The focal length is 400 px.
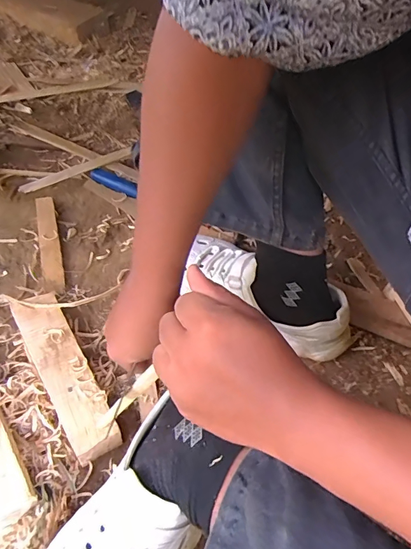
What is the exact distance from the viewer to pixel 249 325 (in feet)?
0.875

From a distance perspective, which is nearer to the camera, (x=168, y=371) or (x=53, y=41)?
(x=168, y=371)

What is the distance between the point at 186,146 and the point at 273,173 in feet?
0.516

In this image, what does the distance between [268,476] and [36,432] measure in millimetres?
295

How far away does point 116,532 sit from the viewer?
1.086ft

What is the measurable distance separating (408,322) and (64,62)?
92.5 cm

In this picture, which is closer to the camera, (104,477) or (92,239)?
(104,477)

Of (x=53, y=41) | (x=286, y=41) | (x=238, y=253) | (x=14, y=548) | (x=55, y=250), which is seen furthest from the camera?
(x=53, y=41)

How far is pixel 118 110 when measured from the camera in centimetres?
84.0

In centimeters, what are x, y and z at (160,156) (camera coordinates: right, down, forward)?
(-3.2, -8.5, 28.7)

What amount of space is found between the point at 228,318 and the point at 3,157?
0.670 metres

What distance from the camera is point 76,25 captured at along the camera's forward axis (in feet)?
3.201

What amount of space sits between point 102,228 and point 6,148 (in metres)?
0.282

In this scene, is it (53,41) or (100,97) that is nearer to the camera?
(100,97)

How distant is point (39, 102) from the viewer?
0.827 metres

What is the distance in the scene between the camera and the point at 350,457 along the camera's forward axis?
0.723ft

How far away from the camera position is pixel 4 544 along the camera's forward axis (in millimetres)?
397

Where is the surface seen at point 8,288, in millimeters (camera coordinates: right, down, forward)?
(-296, 22, 597)

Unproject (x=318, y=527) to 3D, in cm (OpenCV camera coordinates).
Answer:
(7.3, 16.2, 25.5)

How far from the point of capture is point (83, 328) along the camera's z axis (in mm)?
558

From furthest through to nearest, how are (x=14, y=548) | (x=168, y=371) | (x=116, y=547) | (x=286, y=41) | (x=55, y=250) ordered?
(x=55, y=250) > (x=14, y=548) > (x=116, y=547) > (x=168, y=371) > (x=286, y=41)

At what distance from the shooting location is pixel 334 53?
0.250 metres

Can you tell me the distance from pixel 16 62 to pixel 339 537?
3.623 feet
